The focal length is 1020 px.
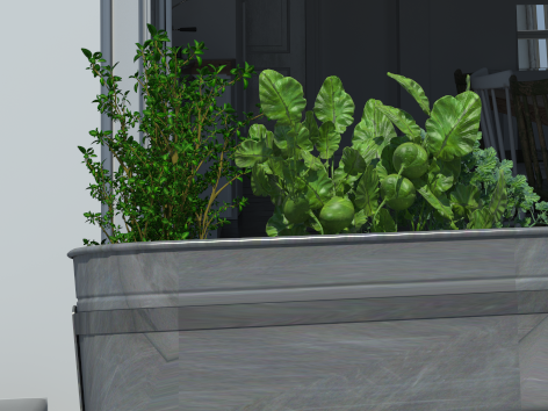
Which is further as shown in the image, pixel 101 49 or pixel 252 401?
pixel 101 49

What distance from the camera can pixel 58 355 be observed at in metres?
2.01

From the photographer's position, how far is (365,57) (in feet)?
25.8

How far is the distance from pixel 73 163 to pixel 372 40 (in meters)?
6.11

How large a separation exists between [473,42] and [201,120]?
7173 millimetres

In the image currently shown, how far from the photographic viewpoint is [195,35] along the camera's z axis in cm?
560

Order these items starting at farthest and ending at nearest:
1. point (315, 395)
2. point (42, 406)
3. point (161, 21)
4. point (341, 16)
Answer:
point (341, 16) → point (42, 406) → point (161, 21) → point (315, 395)

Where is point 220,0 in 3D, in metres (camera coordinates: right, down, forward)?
(-0.30, -1.11, 5.58)

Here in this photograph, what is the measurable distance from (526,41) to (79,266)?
734 cm

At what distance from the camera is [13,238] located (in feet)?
6.48

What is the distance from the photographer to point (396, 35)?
7837 millimetres

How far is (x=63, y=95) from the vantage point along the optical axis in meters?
1.94

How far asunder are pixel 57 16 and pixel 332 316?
1200 mm

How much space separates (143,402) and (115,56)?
4.09 feet

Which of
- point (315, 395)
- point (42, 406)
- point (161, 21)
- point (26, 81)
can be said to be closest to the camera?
point (315, 395)

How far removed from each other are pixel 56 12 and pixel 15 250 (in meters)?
0.44

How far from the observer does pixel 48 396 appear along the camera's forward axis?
202cm

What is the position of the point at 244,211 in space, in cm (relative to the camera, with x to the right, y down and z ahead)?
(-17, 3, 601)

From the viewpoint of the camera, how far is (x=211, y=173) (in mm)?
987

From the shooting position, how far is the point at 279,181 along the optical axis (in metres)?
0.99

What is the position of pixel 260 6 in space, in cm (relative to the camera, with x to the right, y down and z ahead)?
(-12, -152, 785)

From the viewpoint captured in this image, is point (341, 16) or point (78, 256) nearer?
point (78, 256)

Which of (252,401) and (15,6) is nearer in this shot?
(252,401)
